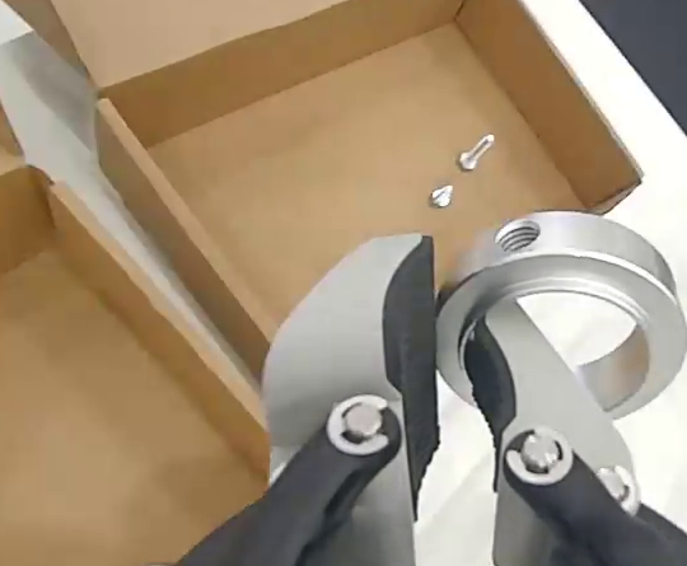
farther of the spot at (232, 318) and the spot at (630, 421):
spot at (630, 421)
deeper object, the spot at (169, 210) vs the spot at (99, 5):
spot at (99, 5)
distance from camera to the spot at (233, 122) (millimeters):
424
